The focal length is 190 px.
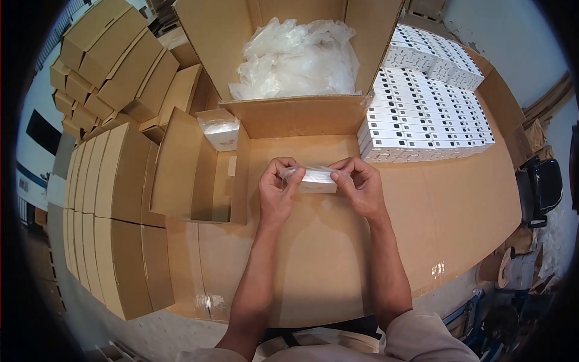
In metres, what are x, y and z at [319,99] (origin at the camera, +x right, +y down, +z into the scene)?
(0.032, -0.128, 0.323)

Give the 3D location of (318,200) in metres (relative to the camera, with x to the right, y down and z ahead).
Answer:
(0.036, 0.070, 0.403)

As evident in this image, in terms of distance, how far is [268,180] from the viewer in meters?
0.319

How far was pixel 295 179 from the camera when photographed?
1.032 ft

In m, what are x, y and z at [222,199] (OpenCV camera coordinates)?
(-0.187, 0.073, 0.405)

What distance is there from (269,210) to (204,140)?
210 millimetres

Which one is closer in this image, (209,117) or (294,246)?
(209,117)

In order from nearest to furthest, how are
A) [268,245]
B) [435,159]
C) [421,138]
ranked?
1. [268,245]
2. [421,138]
3. [435,159]

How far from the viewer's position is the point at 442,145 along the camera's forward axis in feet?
1.198

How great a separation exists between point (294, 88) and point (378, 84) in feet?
0.721

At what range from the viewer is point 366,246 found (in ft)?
1.197

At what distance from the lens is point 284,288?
33.7cm

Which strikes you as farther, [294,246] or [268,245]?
[294,246]

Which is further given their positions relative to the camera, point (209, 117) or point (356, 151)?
point (356, 151)

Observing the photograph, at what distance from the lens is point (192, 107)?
1.312 ft

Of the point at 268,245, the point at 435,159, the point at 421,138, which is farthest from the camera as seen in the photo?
the point at 435,159

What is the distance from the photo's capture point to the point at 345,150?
44.7cm

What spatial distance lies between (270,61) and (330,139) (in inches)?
9.43

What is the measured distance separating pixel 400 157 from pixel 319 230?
0.260m

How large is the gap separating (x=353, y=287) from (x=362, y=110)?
0.381 metres

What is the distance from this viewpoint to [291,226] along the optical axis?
38.2 cm

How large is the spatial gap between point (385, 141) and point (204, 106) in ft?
1.636

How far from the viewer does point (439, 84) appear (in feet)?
1.446
